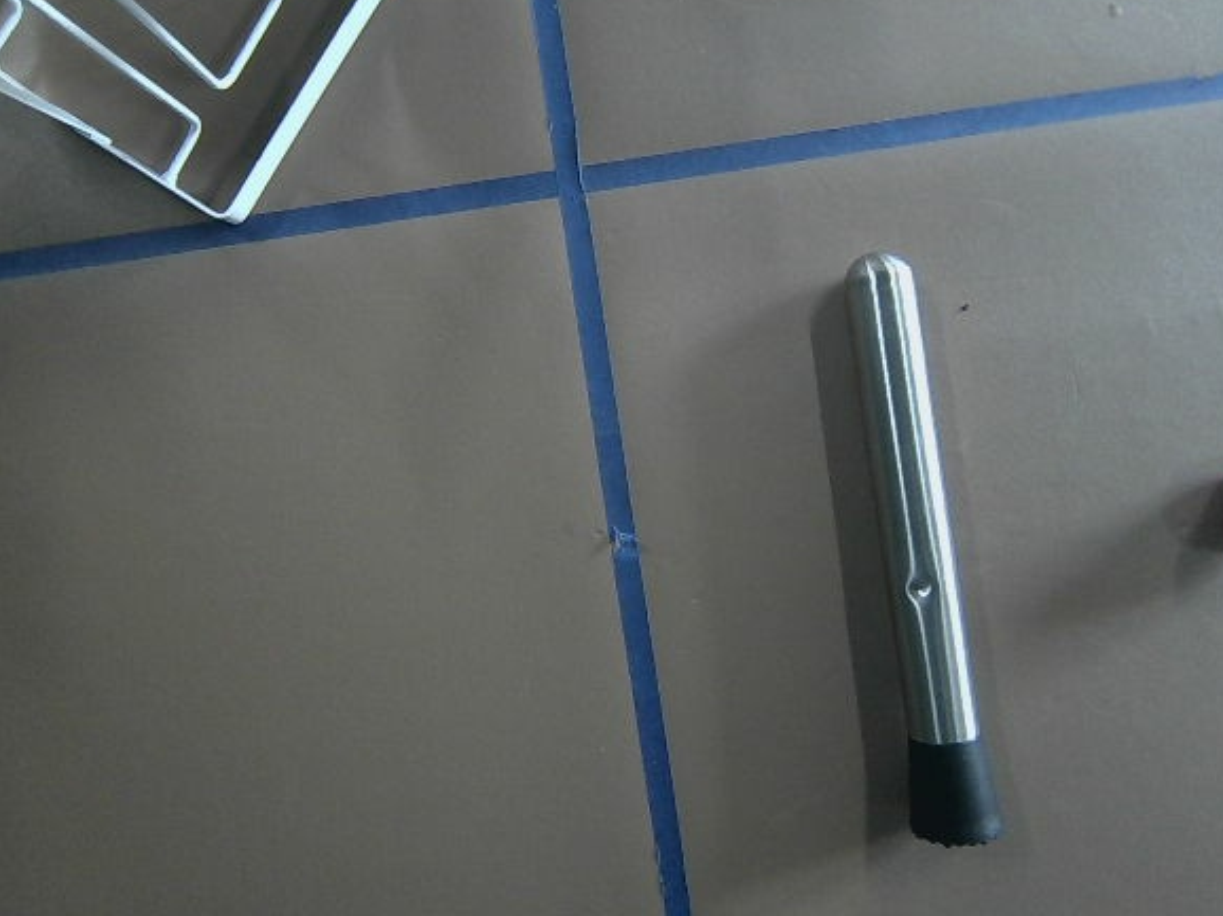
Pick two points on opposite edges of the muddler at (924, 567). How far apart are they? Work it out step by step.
Physical span ~ 20.7 cm
Opposite edges: (886, 255), (958, 845)
Apparent span = sqrt((958 - 886)**2 + (845 - 255)**2) = 594 px
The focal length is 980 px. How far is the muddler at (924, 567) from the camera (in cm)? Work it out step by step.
Depth = focal length * physical span / apparent span = 980 * 20.7 / 594 = 34.2 cm
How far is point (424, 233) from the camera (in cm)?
36.0
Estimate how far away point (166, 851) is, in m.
0.362
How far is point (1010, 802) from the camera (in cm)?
36.3
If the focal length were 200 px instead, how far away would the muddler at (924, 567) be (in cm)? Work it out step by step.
Depth = focal length * physical span / apparent span = 200 * 20.7 / 594 = 7.0 cm
